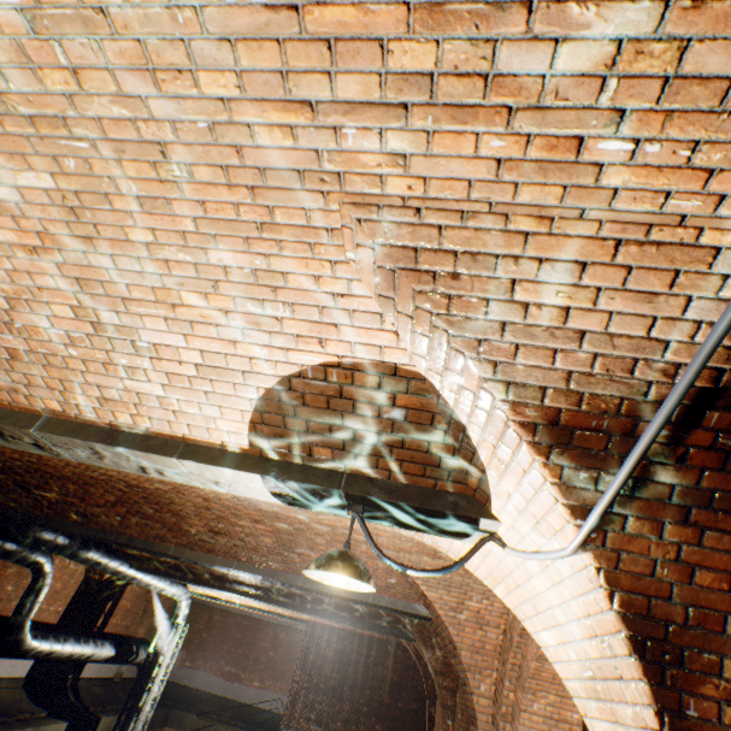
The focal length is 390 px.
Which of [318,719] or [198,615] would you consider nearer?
[318,719]

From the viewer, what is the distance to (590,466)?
176cm

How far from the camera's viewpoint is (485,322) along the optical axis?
1633 mm

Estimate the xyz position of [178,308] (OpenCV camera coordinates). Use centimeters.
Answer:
(-102, -31, 211)

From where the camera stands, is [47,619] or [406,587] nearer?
[406,587]

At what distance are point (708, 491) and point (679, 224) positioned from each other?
1197 millimetres

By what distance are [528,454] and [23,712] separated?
19.0m

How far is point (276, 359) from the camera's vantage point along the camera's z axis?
2195 millimetres

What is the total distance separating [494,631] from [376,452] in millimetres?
4852

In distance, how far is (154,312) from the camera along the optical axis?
7.12 feet

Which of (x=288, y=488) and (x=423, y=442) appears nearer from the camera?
(x=423, y=442)

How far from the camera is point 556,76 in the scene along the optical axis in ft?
3.51

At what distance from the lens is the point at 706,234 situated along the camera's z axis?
50.3 inches

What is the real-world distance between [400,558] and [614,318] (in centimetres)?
489

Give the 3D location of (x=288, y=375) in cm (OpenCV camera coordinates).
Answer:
(-45, 6, 225)

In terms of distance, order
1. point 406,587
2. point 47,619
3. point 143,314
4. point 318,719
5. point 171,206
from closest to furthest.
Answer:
point 171,206 → point 143,314 → point 406,587 → point 318,719 → point 47,619

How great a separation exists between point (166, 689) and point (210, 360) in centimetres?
2775

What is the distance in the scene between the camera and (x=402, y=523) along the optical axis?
113 inches

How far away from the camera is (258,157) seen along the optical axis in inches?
56.5

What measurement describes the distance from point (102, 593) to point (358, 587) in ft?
62.6

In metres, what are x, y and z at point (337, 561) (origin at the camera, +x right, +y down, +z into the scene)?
(-0.17, 1.21, 2.38)

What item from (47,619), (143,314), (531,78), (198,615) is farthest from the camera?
(198,615)

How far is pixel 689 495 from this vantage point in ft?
5.59
